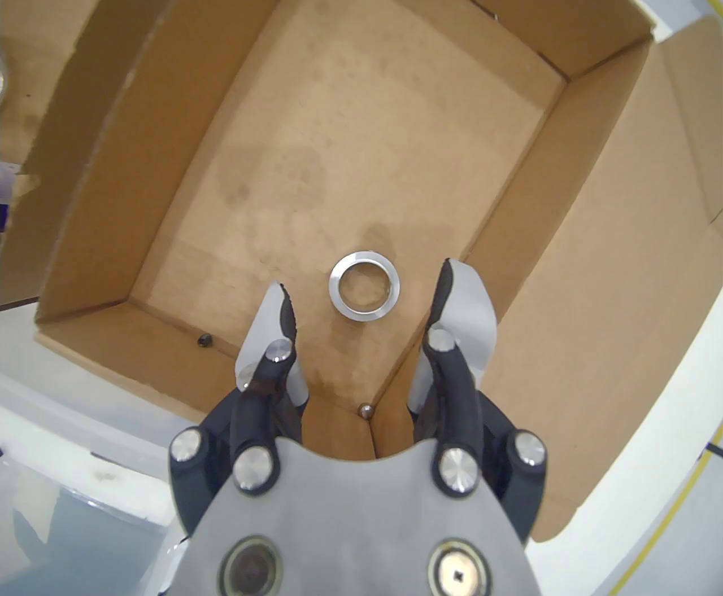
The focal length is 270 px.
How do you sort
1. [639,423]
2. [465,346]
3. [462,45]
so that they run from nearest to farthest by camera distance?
[465,346] → [462,45] → [639,423]

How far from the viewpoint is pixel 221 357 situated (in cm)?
19.1

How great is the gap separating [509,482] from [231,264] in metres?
0.189

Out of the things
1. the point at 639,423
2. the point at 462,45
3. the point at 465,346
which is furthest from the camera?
the point at 639,423

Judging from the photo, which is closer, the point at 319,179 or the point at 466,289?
the point at 466,289

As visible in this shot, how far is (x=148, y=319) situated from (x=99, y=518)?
0.194m

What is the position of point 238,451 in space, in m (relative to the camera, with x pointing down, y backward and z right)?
(0.039, -0.061, -0.028)

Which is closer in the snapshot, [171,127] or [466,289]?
[466,289]

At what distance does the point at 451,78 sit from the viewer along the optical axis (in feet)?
0.595

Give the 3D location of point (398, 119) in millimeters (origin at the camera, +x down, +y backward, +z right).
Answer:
(-114, -183, 27)

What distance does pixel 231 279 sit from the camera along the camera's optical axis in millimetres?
190

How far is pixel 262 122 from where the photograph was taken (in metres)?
0.176

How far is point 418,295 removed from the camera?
8.07 inches

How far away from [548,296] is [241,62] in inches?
9.38

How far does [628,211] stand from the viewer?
6.16 inches

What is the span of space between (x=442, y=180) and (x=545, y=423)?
20.5 cm

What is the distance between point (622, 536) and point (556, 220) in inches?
17.08

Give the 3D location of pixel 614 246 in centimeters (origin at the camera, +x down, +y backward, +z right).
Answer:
(-2.5, -16.1, 16.0)

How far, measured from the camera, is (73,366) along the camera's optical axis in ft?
0.401

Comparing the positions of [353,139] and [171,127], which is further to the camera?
[353,139]

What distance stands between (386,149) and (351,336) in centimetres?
13.6

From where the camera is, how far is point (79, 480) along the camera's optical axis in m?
0.205

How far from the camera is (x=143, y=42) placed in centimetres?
10.7
